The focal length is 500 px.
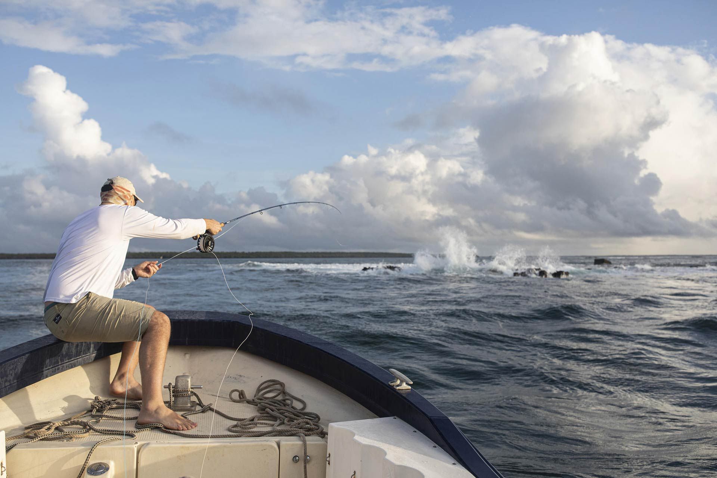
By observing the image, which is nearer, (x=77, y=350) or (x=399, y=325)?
(x=77, y=350)

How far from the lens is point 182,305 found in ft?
58.7

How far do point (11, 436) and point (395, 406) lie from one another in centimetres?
204

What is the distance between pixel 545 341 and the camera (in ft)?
32.6

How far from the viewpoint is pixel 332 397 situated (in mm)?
3197

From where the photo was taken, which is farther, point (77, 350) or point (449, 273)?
point (449, 273)

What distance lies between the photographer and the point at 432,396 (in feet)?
20.0

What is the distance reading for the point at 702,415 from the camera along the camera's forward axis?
18.4 feet

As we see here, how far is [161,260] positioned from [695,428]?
17.8 ft

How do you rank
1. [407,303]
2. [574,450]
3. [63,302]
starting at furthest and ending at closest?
[407,303] > [574,450] > [63,302]

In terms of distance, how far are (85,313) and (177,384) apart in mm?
728

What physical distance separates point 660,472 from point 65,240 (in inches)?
186

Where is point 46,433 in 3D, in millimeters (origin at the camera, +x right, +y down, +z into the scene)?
(-1634, 1017, 2611)

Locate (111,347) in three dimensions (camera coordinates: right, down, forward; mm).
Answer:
(-1675, 736, 3387)

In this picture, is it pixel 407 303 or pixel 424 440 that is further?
pixel 407 303

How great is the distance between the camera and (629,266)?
48.5 metres

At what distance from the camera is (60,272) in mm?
2689

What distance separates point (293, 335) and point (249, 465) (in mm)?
1092

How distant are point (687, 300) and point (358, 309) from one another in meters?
11.9

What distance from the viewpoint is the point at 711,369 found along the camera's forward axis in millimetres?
7906

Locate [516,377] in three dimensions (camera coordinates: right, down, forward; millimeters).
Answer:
(2241, 1960, 7074)

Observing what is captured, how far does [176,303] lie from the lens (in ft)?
60.4

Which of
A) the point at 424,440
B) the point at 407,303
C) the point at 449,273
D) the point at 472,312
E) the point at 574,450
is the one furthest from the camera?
the point at 449,273
